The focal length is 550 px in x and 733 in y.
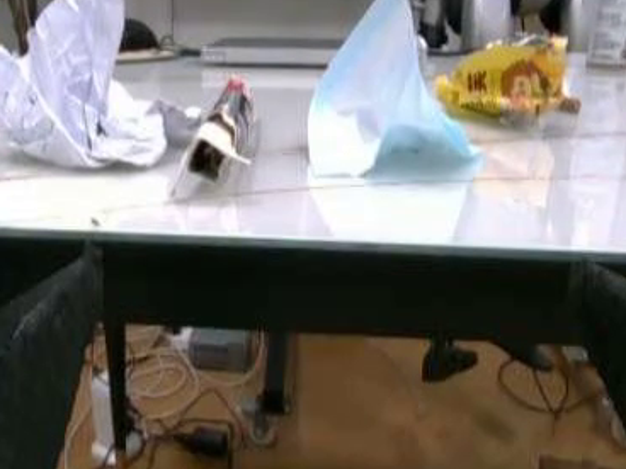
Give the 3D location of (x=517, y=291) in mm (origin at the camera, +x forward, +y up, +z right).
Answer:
(287, -22, 104)

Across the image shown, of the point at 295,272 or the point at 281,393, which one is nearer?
the point at 295,272

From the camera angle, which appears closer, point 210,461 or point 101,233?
point 101,233

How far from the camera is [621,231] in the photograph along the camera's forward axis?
29.9cm

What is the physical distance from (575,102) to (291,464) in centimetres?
103.2

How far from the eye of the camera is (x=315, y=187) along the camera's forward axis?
349 millimetres

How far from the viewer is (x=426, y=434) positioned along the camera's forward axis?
1.496m

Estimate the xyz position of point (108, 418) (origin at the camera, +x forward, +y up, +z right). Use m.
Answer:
(1.294, -0.336, -0.497)

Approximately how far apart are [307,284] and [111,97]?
0.605ft

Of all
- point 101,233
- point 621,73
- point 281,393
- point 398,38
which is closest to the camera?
point 101,233

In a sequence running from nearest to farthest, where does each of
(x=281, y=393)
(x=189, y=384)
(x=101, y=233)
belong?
(x=101, y=233)
(x=281, y=393)
(x=189, y=384)

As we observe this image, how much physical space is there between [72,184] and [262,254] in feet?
0.469

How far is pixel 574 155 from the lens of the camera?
419 millimetres

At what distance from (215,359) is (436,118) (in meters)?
1.394

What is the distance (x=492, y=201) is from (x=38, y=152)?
0.300 metres

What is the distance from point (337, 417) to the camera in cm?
153.9

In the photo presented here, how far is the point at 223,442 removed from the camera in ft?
4.565

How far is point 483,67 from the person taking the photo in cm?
50.2

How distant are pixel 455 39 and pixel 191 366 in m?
1.042

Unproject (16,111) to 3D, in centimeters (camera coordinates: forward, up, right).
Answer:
(36.7, 6.3, -20.3)

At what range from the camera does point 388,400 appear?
5.281 ft

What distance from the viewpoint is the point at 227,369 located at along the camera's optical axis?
1677 mm

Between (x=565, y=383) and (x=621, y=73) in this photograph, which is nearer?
(x=621, y=73)
